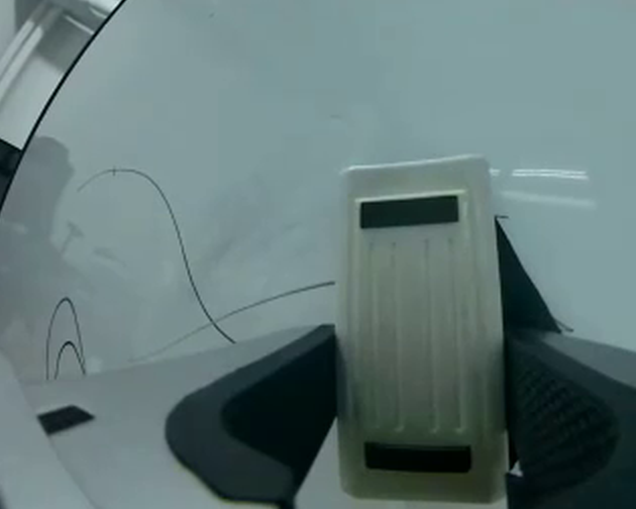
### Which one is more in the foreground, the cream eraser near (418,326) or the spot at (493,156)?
The cream eraser near (418,326).

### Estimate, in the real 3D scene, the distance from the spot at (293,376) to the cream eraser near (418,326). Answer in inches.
1.4 in.

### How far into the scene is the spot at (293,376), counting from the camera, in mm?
81 mm.

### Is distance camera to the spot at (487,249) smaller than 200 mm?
Yes.

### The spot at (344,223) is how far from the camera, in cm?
9.9 cm.

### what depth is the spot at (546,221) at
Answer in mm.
100 mm.

